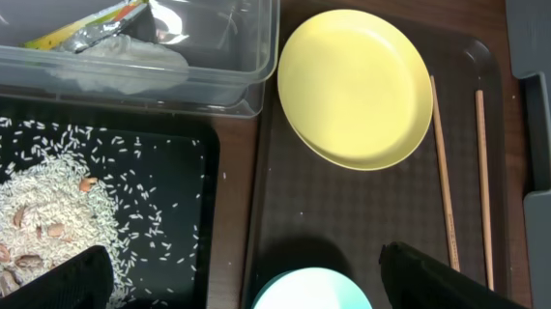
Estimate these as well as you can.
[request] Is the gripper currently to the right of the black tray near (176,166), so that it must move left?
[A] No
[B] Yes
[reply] [B] Yes
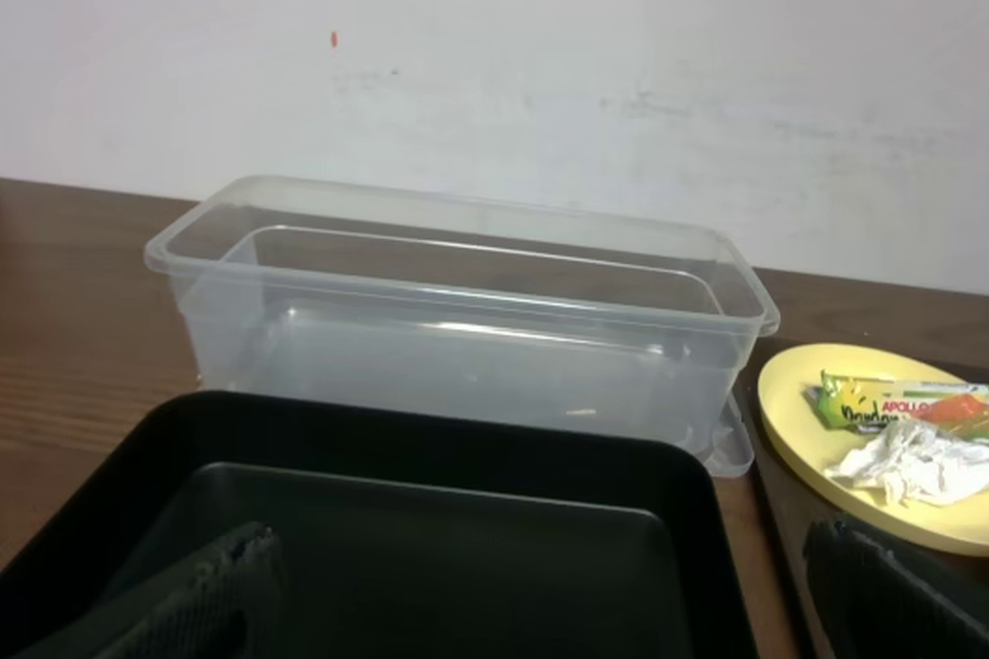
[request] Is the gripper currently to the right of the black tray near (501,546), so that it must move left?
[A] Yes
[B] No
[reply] [A] Yes
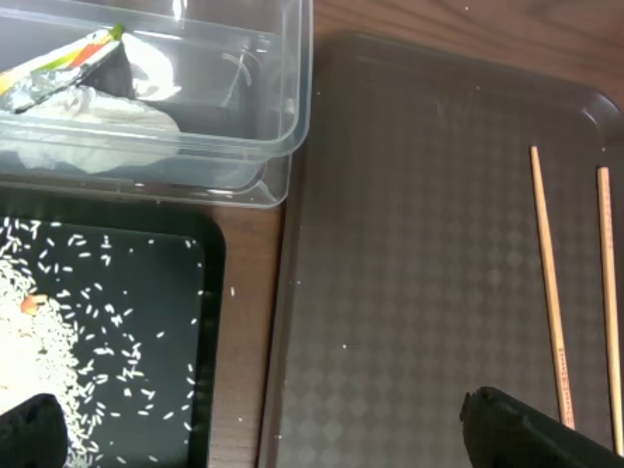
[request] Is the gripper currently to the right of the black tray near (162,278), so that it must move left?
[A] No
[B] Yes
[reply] [B] Yes
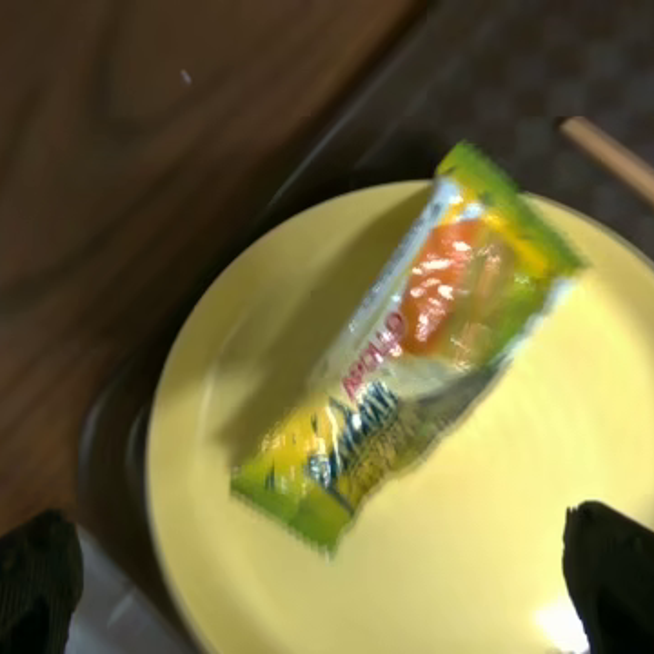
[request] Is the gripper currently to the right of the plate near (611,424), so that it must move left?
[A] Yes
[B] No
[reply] [B] No
